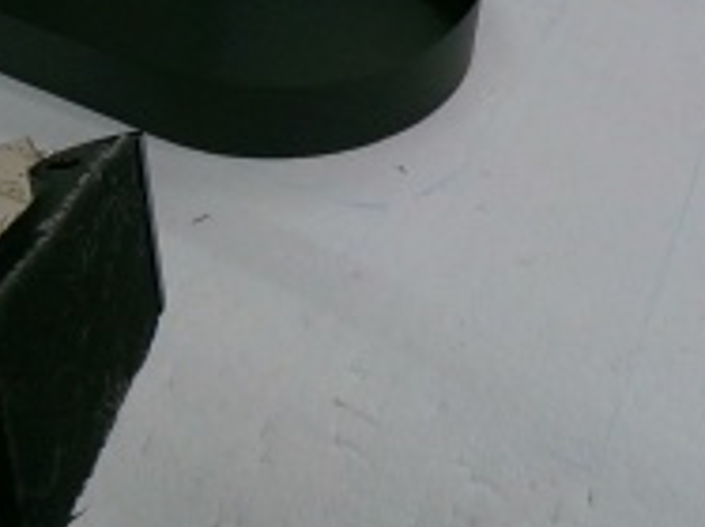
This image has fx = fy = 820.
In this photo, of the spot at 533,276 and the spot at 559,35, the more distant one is the spot at 559,35.
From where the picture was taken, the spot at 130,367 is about 101 mm away.
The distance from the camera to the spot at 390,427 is 206 mm.
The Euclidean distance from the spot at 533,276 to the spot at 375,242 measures 48 mm.
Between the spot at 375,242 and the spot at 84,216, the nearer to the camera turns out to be the spot at 84,216.
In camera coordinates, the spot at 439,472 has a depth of 198 mm.
